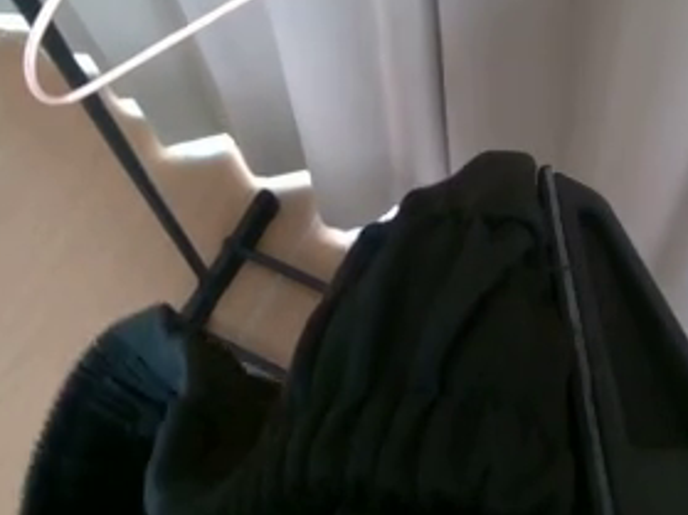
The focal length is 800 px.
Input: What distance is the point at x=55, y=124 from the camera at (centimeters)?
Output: 167 cm
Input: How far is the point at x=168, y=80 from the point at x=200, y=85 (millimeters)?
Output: 53 mm
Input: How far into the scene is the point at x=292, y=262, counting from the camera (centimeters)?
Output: 145 cm
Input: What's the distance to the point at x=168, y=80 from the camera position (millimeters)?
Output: 1383 mm
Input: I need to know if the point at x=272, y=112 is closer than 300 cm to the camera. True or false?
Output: True
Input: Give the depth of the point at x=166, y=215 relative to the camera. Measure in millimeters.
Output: 1213 mm
